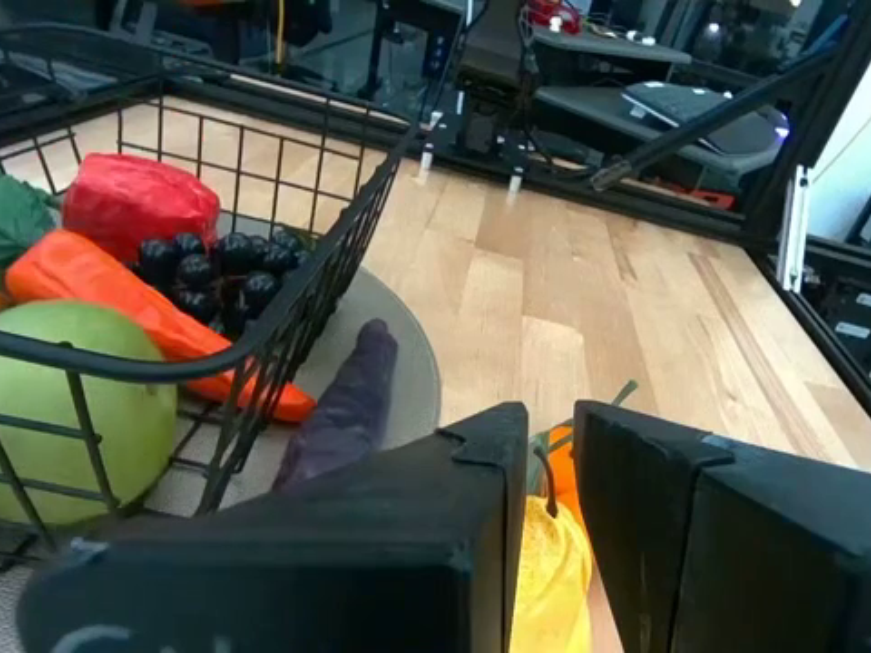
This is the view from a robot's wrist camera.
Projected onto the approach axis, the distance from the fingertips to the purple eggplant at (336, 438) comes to 12.1 centimeters.
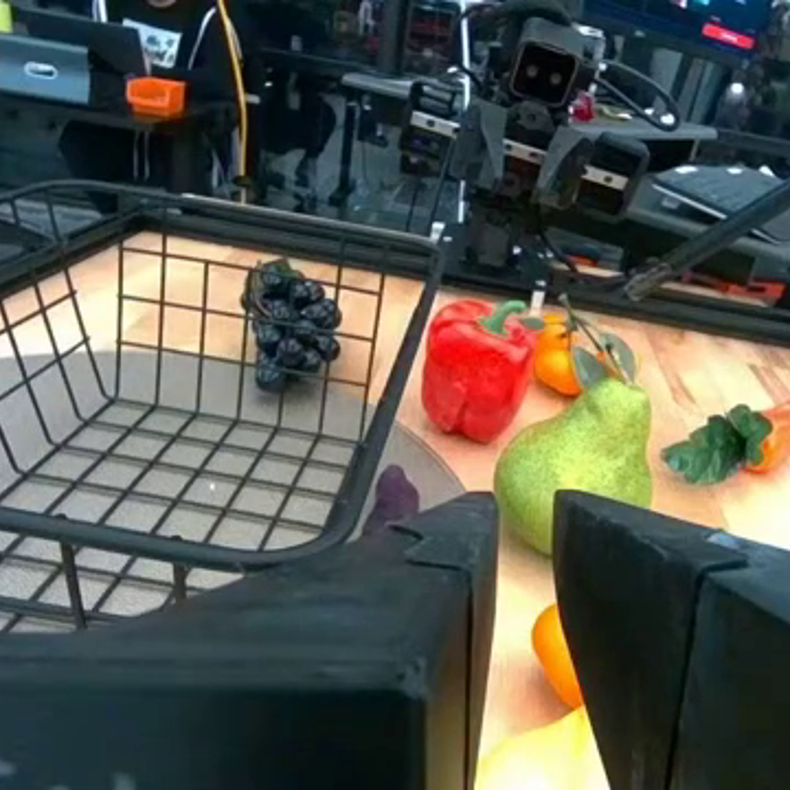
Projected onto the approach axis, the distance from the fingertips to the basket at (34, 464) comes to 22.6 centimeters.
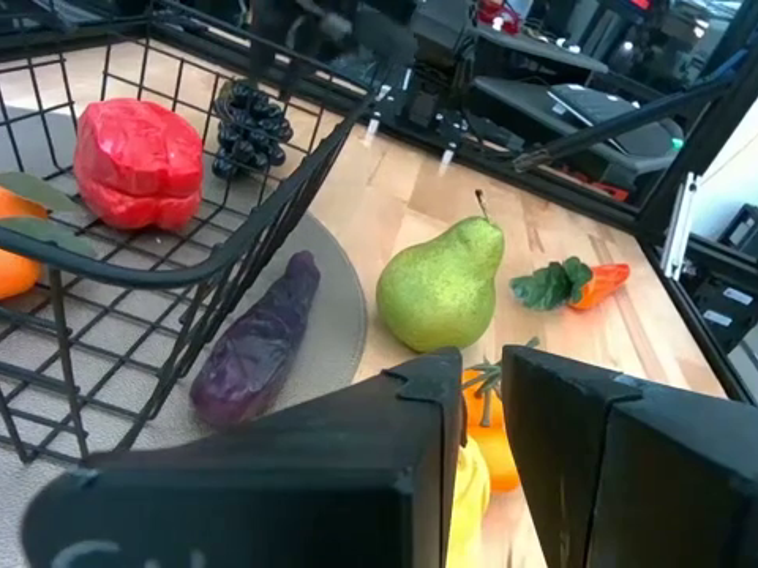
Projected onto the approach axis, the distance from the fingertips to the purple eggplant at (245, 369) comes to 10.9 centimeters.
